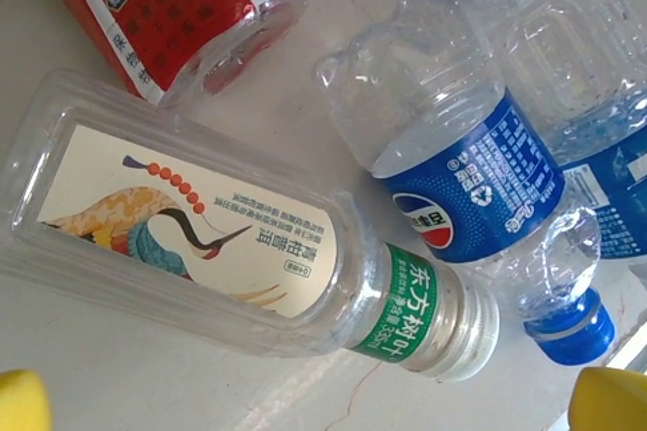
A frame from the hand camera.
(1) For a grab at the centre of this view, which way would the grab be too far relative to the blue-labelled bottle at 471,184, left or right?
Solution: left
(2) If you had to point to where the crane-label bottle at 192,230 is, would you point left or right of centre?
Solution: left
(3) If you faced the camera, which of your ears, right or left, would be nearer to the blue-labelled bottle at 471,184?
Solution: left
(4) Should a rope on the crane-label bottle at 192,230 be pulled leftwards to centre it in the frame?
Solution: no
